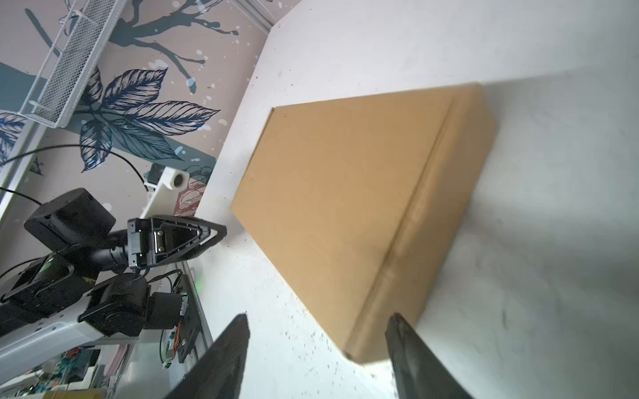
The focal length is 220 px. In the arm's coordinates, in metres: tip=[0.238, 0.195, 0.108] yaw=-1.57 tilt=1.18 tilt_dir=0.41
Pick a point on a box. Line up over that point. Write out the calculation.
Box: pixel (351, 200)
Spot straight below the gripper: (373, 330)
Offset right in the picture: about -0.002 m
Offset up in the picture: about 0.073 m
Picture right, in the arm's axes = (cos(yaw), sin(yaw)) = (cos(-1.57), sin(-1.57)) = (0.001, -1.000)
Picture up, in the arm's axes = (-sin(yaw), cos(yaw)) = (1.000, 0.001)
Move = offset right * picture right + offset up * picture up = -0.002 * (0.001, -1.000) + 0.073 * (1.000, 0.001) = (0.073, 0.002) m
Goal = tip + move = (0.238, 0.195) + (0.073, 0.002) = (0.311, 0.197) m
Distance to move = sqrt(0.073^2 + 0.002^2) = 0.073 m
Lined up already (within 0.02 m)? 0.073 >= 0.02, so no
